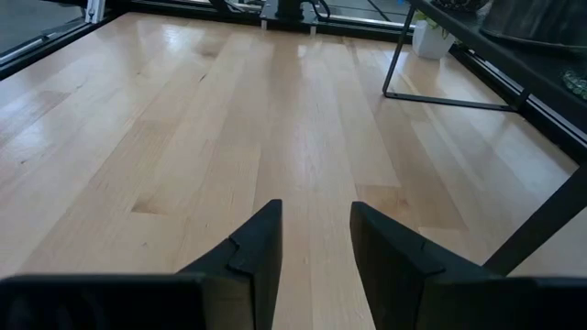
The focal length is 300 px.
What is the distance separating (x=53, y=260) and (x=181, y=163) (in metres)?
0.12

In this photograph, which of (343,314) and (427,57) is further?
(427,57)

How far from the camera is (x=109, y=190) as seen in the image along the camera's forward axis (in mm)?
250

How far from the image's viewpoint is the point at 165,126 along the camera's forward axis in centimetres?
32.8

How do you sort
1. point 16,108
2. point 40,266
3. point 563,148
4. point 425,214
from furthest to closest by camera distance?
1. point 563,148
2. point 16,108
3. point 425,214
4. point 40,266

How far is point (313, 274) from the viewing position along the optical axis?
8.30 inches

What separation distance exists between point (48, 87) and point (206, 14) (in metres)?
0.38

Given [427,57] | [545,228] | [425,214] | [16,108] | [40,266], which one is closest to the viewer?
[545,228]

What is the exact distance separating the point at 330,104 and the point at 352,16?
0.42m

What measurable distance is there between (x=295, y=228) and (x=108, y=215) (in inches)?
5.72

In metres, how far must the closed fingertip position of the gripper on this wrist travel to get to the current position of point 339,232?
0.14

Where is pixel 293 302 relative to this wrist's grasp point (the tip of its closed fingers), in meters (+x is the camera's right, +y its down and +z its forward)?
(-0.011, 0.071, 0.084)

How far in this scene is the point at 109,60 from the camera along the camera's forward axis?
0.44m

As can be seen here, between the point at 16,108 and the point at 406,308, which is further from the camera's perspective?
the point at 16,108

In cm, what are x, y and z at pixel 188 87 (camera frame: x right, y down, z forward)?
(-14.3, -10.5, 40.3)

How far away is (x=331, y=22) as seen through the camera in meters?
0.68

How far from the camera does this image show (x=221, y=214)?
0.798ft

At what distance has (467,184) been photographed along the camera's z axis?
310mm

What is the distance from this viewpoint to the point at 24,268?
0.626 feet

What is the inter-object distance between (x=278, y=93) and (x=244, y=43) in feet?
0.67

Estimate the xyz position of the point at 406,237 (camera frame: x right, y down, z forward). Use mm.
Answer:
(29, 19, 76)

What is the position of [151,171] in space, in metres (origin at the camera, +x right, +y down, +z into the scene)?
(-0.130, 0.006, 0.272)

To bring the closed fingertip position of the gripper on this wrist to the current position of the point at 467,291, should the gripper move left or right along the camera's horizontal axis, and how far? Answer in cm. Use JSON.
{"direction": "right", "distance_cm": 1.7}

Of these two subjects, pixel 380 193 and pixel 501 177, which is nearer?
pixel 380 193

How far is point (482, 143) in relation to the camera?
0.38 m

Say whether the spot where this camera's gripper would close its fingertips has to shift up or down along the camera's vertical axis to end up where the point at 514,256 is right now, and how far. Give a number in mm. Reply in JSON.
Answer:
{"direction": "down", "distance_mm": 40}

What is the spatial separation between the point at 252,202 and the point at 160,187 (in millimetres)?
81
